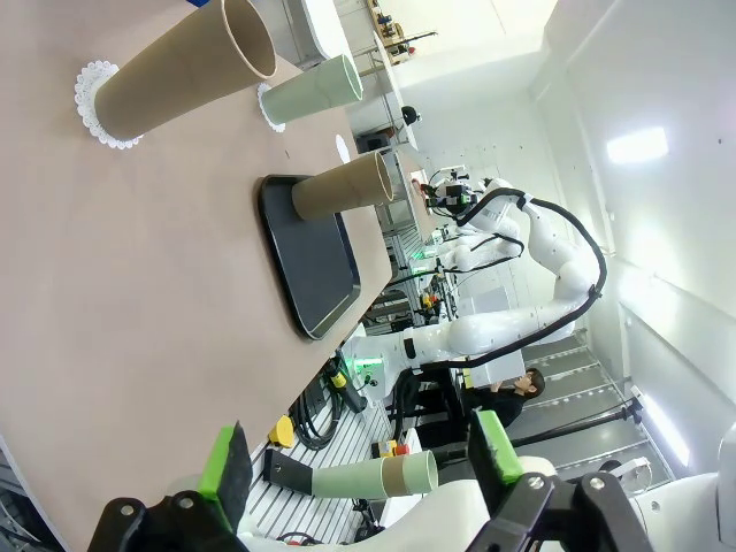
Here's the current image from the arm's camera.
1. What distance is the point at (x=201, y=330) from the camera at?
Roughly 395 millimeters.
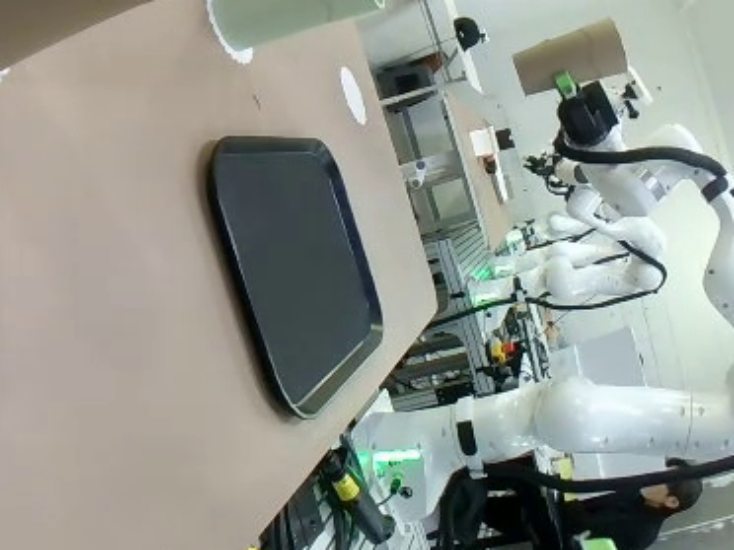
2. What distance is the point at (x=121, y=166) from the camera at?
Roughly 481 millimeters.
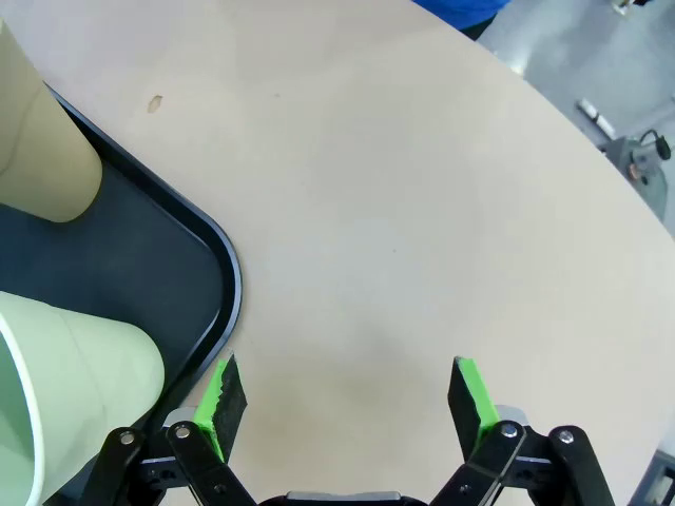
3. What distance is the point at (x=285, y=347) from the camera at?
Roughly 242 millimeters.
